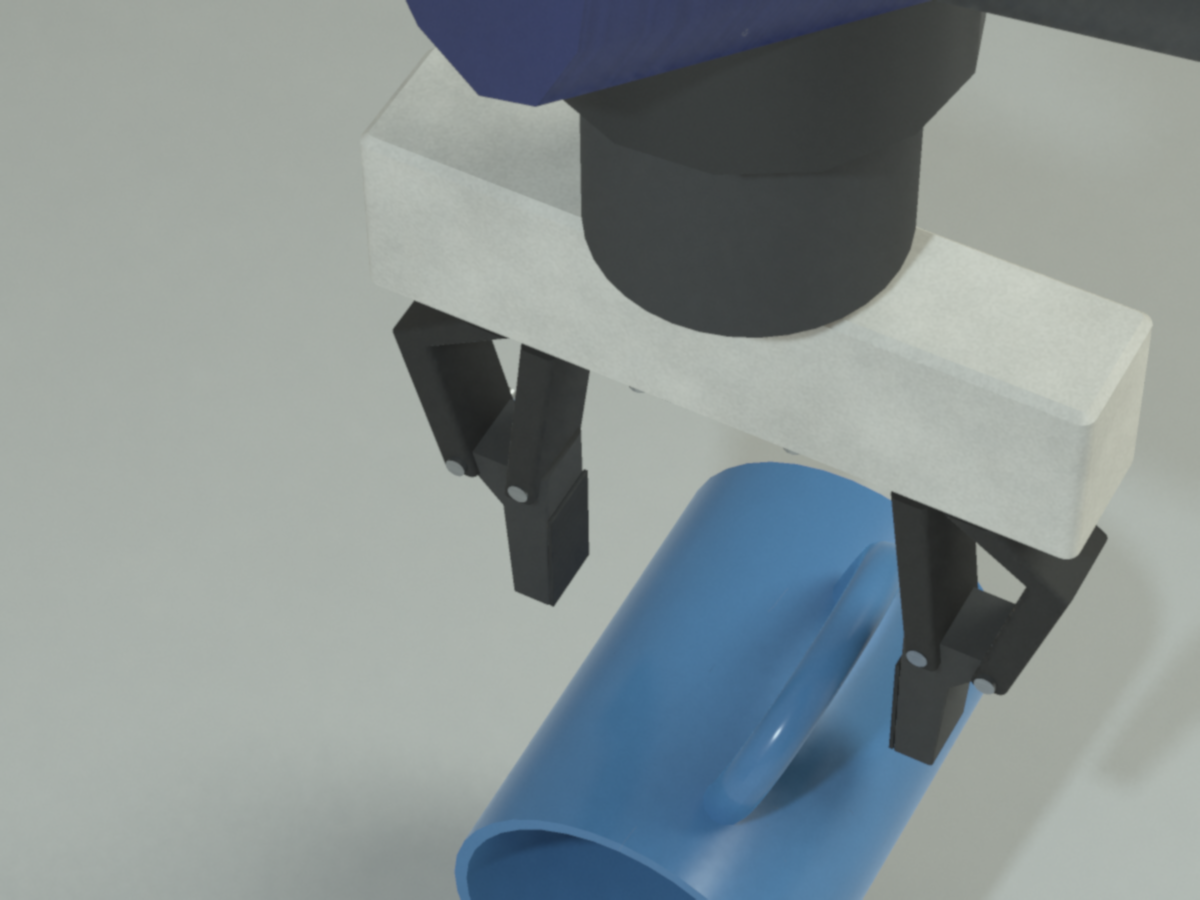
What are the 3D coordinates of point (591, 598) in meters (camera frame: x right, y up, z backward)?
(-0.002, -0.039, -1.105)

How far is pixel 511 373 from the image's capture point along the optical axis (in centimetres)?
118.5

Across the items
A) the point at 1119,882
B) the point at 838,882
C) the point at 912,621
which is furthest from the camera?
the point at 1119,882

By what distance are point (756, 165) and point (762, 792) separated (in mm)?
183

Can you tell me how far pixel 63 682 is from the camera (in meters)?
1.078

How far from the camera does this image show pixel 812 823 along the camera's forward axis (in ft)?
2.917

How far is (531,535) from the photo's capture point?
2.924 ft

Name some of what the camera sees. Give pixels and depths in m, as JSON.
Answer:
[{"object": "mug", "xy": [724, 716], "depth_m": 0.891}]

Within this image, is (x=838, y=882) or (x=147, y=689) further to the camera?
(x=147, y=689)

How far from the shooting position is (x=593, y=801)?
0.878 m

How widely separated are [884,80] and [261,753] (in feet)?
1.284

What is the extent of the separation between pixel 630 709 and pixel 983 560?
0.244m

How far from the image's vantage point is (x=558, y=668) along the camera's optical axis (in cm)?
108.3

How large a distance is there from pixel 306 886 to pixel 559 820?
15.7cm

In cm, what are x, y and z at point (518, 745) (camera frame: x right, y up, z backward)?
(-2.1, -7.5, -105.9)

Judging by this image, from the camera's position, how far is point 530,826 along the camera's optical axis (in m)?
0.882

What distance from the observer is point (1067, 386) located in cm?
76.9

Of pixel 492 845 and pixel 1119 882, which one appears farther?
pixel 1119 882
